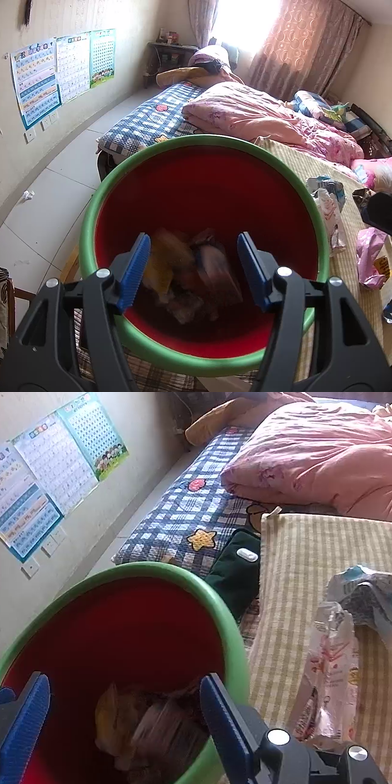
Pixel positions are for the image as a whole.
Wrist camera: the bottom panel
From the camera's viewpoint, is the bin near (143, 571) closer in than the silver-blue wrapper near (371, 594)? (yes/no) No.
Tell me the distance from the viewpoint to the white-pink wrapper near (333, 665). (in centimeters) 18.4 cm.
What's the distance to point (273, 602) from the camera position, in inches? 10.7 in.
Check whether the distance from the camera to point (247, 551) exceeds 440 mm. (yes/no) Yes.
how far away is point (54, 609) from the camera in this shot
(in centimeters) 28.4 cm.
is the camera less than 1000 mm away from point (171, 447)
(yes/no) No.
